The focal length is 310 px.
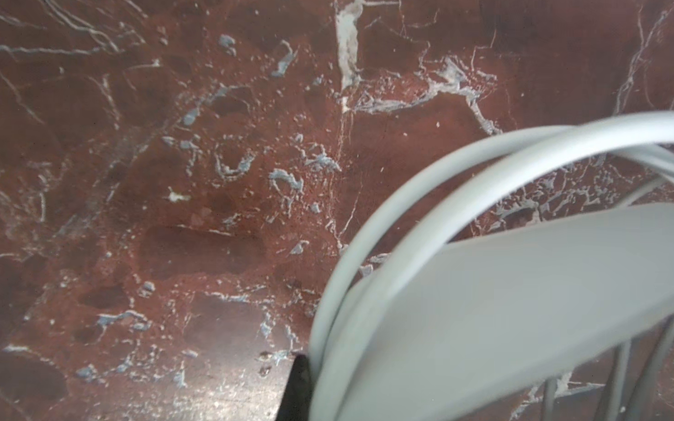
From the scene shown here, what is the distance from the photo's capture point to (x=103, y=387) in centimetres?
13.0

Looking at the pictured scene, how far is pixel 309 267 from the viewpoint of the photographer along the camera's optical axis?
0.152 meters

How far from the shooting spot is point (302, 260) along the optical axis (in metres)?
0.151

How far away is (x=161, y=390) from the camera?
13.7cm

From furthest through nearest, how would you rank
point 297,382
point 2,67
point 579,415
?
point 579,415 > point 2,67 > point 297,382

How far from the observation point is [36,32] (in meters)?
0.109

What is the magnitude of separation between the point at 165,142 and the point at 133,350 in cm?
8.6

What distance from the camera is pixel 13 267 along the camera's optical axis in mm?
115

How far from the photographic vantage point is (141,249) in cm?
12.8

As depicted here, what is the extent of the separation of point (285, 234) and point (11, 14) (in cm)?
13.4

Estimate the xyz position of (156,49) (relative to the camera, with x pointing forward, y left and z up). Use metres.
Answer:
(0.122, 0.076, 0.063)

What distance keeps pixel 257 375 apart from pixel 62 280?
93 mm

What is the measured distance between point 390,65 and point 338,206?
72 millimetres

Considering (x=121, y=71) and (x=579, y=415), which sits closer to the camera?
(x=121, y=71)

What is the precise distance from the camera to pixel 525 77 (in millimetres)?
179

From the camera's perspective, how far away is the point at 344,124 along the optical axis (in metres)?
0.150

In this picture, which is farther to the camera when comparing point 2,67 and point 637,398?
point 637,398

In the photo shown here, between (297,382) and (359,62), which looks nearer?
(297,382)

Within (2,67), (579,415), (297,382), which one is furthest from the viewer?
(579,415)

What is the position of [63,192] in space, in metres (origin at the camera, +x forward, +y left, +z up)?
(0.117, 0.111, 0.007)

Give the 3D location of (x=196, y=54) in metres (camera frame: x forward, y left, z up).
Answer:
(0.126, 0.061, 0.064)

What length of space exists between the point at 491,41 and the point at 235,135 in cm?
14.6

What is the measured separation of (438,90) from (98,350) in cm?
19.7
